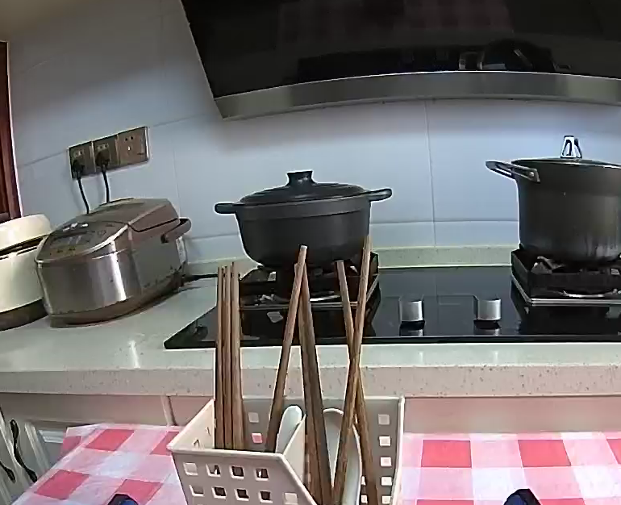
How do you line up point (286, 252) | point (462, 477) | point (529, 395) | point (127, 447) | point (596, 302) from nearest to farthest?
1. point (462, 477)
2. point (529, 395)
3. point (127, 447)
4. point (596, 302)
5. point (286, 252)

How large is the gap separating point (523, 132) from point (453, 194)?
21.5 centimetres

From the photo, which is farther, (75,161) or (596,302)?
(75,161)

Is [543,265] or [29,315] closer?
[543,265]

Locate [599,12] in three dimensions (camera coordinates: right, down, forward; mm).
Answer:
(530, -497, 761)

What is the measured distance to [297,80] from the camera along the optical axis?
988mm

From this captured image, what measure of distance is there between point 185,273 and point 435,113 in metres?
0.657

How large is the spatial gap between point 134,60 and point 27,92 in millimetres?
397

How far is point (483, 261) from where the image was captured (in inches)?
41.10

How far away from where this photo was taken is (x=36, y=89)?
126.8 cm

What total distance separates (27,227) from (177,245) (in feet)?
1.221

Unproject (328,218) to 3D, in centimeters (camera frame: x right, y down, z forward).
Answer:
(2.8, -5.4, 77.7)

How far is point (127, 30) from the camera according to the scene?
1172 millimetres

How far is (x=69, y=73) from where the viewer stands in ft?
4.048

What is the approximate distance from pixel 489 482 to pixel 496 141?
793mm

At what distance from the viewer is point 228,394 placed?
364 millimetres

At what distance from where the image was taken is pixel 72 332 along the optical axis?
2.845 ft

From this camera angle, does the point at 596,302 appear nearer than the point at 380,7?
Yes

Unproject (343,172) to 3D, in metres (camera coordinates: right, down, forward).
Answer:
(0.074, -0.183, 1.118)

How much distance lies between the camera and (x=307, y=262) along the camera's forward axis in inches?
31.31

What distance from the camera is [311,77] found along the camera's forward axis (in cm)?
98.2

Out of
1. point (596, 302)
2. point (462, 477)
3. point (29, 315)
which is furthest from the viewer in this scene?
point (29, 315)

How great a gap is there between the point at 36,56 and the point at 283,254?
1.081 metres
